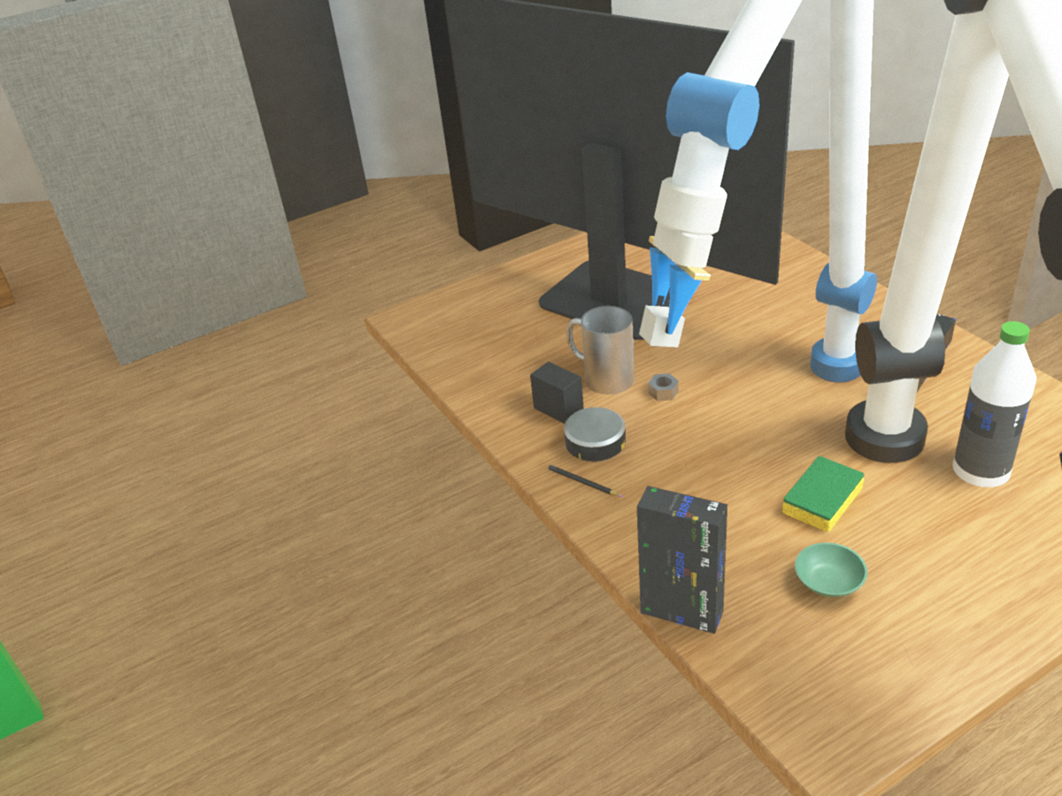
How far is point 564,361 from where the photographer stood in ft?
5.22

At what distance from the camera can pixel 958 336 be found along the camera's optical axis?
1.55 meters

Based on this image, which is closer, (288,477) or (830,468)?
(830,468)

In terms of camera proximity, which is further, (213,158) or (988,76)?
(213,158)

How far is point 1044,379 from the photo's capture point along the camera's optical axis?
145.1 centimetres

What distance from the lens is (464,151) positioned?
344.1 cm

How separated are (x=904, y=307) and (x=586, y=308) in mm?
597

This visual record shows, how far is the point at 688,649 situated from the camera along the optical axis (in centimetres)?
114.0

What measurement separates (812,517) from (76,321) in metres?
3.02

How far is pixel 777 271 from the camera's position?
1.48 m

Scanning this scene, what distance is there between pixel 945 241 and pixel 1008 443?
0.29m

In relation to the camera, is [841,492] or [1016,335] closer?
[1016,335]

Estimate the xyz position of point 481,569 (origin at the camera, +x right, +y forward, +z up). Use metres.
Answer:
(-0.119, 2.464, -0.414)

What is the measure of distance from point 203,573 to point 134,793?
1.953 ft

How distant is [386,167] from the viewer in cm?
420.3

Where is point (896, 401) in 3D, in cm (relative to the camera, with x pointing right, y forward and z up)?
(46.8, 130.5, -0.5)

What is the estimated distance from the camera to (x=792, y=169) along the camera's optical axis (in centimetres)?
396.2
